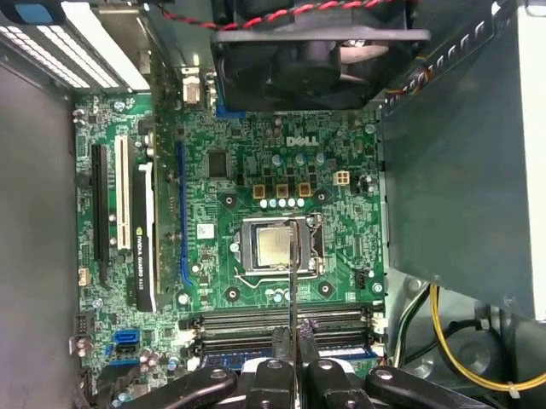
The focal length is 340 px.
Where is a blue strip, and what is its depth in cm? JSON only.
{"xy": [184, 272], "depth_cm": 25.5}
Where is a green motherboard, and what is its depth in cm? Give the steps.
Location: (262, 198)
Opposite edges: (78, 227), (380, 230)
Size in pixels = √((380 − 78)² + (230 − 227)²) = 302 px
Physical size ≈ 24.3 cm
Depth = focal length × physical size ÷ size in pixels = 340 × 24.3 ÷ 302 = 27.4 cm
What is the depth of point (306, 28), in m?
0.134
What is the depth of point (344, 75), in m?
0.204
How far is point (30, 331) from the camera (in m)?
0.211
